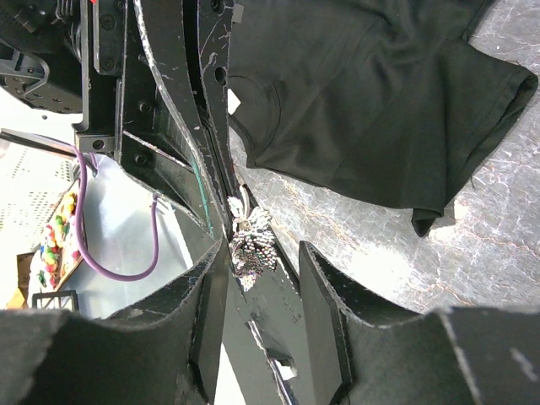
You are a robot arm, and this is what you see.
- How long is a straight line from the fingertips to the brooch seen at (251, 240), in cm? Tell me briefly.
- The brooch seen at (251, 240) lies roughly 0.7 centimetres from the fingertips.
